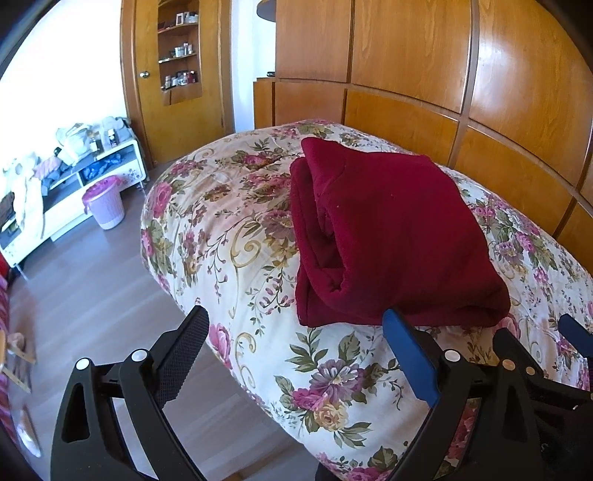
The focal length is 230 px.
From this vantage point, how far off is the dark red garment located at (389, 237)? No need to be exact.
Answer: 14 cm
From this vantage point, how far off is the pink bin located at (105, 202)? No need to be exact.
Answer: 98 cm
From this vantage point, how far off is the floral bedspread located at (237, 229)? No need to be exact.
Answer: 25 cm
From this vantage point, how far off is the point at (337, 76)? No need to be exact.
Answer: 60 cm
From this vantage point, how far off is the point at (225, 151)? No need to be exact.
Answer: 37 cm
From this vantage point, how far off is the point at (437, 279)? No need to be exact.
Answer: 13 cm
